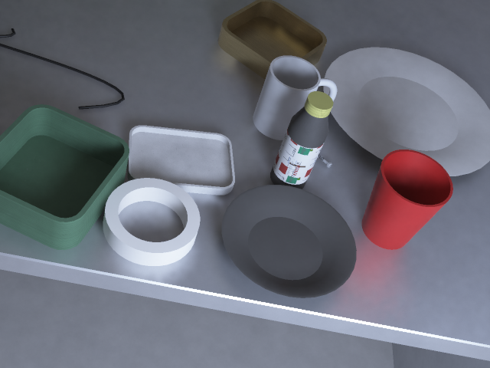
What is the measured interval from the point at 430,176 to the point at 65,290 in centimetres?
118.1

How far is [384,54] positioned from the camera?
1124mm

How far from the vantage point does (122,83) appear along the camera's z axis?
3.153 ft

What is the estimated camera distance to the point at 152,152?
88.9 cm

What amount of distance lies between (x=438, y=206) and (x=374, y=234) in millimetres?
93

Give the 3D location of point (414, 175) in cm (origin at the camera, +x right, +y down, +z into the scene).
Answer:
(20.2, -1.0, 87.6)

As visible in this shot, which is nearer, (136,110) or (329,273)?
(329,273)

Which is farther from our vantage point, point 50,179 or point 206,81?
point 206,81

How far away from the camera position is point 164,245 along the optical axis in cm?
77.7

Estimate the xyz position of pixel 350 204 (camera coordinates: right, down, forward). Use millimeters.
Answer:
(131, 25, 915)

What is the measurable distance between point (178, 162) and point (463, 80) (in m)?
0.514

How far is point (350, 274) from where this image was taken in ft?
2.671

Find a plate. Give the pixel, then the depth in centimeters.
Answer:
(289, 241), 84.8 centimeters

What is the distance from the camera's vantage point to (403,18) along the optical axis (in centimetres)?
122.8

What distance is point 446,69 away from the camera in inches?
44.64

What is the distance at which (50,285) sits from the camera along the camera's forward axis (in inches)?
71.17

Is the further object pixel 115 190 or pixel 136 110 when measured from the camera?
pixel 136 110

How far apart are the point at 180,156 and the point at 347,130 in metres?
0.236
